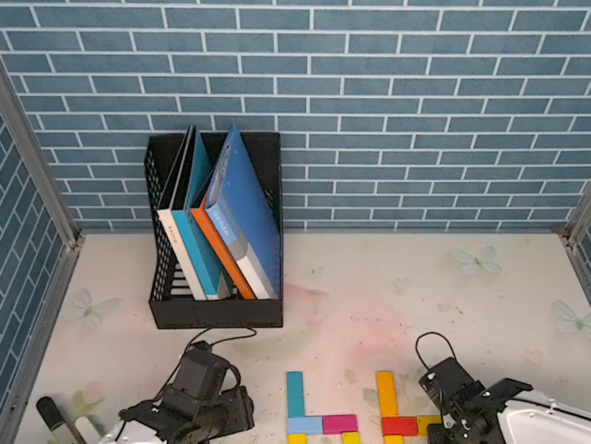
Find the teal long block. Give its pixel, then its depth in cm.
(296, 390), 98.1 cm
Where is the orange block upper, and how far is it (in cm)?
(386, 388), 98.0 cm
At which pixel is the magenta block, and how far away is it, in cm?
(331, 424), 92.0 cm
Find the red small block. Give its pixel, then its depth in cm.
(390, 426), 93.7 cm
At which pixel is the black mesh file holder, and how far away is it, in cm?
(174, 301), 110.7 cm
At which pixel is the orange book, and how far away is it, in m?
(222, 250), 0.915 m
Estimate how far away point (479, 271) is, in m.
1.177
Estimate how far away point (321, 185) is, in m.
1.171
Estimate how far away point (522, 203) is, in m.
1.220
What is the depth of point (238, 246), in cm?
91.5
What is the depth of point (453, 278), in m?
1.163
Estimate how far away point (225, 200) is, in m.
0.877
